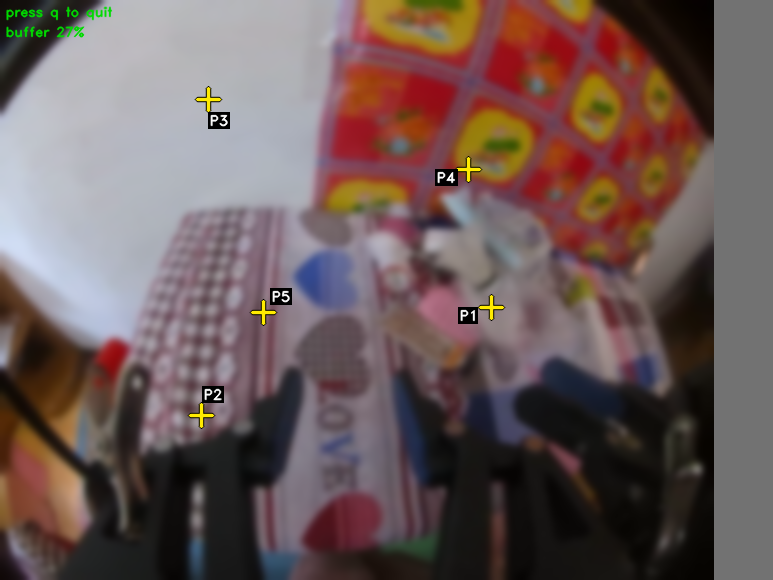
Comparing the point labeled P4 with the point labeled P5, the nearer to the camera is the point labeled P5.
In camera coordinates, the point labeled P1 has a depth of 28.1cm.
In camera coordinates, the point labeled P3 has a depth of 21.1cm.
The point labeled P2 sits 20.6cm from the camera.
